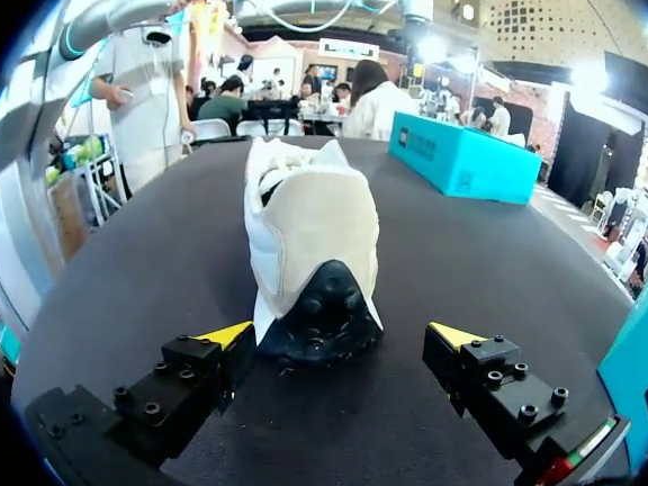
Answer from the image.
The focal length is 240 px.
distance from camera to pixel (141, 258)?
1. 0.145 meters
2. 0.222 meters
2

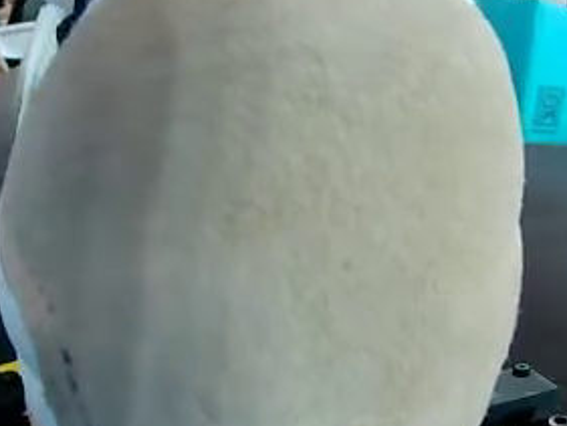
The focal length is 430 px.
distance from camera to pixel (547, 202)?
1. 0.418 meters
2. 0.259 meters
2

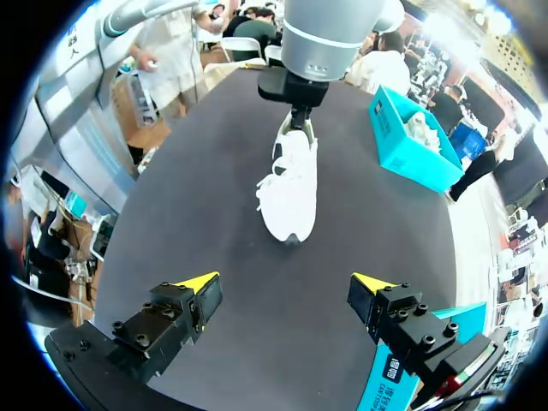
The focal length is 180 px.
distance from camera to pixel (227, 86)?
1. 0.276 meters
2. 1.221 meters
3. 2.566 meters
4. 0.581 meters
4

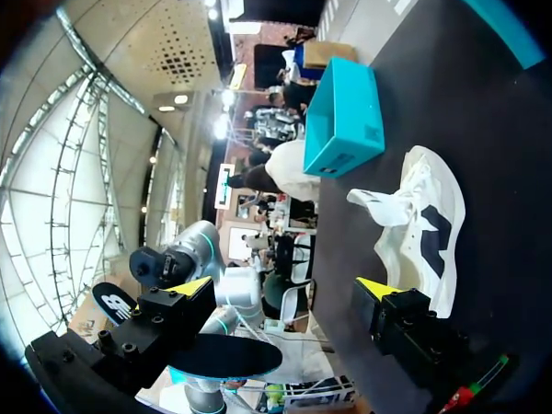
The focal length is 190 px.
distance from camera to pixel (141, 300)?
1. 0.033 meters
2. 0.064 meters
2

